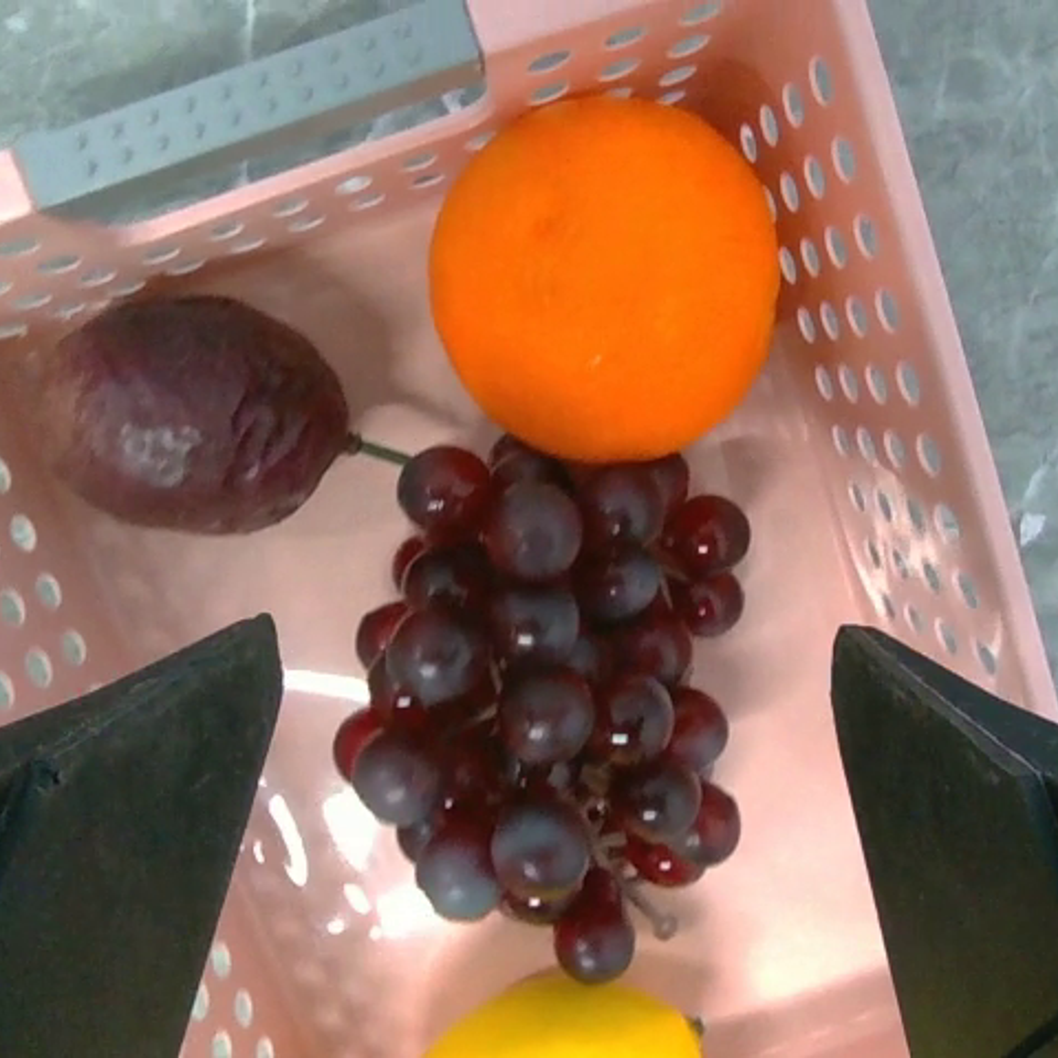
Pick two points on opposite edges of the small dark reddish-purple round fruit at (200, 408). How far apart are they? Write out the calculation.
Actual span ≈ 5.2 cm
Edges: (200, 296), (200, 534)
Apparent span = 534 − 296 = 238 px
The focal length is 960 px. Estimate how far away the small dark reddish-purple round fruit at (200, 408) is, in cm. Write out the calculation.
Distance from the camera = focal length × actual span ÷ apparent span = 960 × 5.2 ÷ 238 = 21.0 cm
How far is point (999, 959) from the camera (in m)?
0.088
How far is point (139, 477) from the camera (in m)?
0.198
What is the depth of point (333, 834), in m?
0.264
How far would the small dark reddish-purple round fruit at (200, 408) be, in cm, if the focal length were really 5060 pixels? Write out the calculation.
Distance from the camera = focal length × actual span ÷ apparent span = 5060 × 5.2 ÷ 238 = 110.6 cm
